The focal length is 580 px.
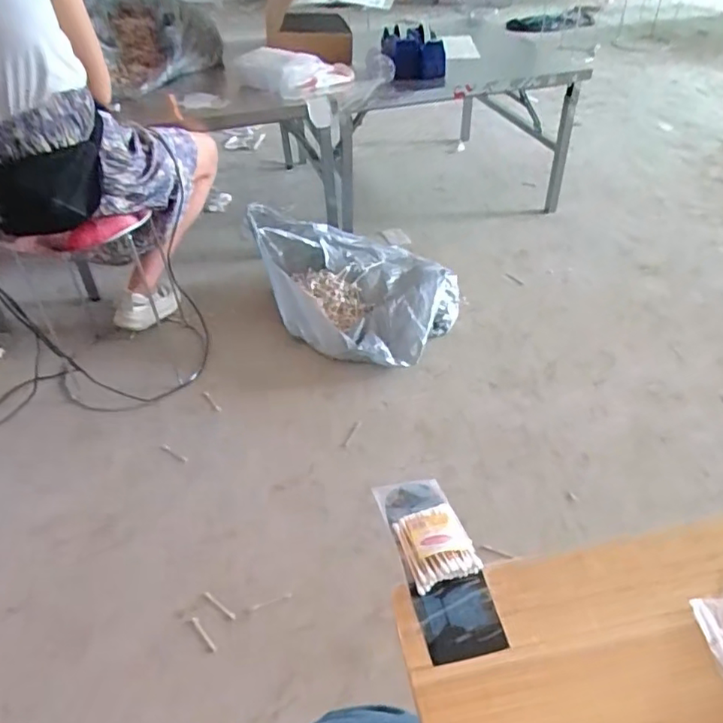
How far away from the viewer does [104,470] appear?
1.20m

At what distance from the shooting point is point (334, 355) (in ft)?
4.72

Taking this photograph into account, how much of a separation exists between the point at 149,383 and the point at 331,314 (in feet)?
1.58

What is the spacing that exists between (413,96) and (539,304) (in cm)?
69.1

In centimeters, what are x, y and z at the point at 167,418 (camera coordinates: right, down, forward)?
(-44.3, 13.2, 132.5)

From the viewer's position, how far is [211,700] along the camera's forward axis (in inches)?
35.09

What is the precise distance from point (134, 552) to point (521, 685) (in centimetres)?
85.8

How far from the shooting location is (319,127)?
1582 millimetres

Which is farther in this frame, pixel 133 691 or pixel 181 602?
pixel 181 602

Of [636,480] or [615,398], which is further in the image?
[615,398]

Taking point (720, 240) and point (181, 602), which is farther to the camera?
point (720, 240)

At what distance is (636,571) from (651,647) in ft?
0.20

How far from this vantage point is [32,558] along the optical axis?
3.548 feet

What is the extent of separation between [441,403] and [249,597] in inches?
23.29

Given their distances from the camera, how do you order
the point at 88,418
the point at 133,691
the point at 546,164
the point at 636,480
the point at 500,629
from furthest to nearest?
the point at 546,164, the point at 88,418, the point at 636,480, the point at 133,691, the point at 500,629

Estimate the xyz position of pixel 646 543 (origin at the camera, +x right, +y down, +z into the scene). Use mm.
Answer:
(242, 154, 492)

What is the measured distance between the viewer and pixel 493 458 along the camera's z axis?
3.875 feet

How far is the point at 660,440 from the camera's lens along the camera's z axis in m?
1.19

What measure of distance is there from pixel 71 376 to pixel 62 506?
34.8 cm

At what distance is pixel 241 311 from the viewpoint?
1688 mm

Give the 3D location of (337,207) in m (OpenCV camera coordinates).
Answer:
(-0.076, -0.494, 1.850)

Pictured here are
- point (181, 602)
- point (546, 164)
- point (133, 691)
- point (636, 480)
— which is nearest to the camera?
point (133, 691)

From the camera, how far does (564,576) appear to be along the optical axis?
1.542 feet
